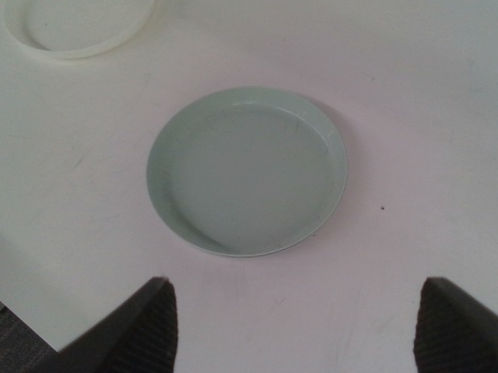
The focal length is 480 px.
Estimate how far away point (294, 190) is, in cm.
43.7
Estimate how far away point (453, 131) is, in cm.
46.0
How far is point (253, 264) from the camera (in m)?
0.411
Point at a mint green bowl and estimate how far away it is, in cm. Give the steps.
Position in the image: (246, 167)
Edges: (148, 171), (346, 171)
Apparent span = 346 - 148 = 198 px
Physical span ≈ 18.2 cm
Depth = focal length * physical span / apparent span = 480 * 18.2 / 198 = 44.1 cm
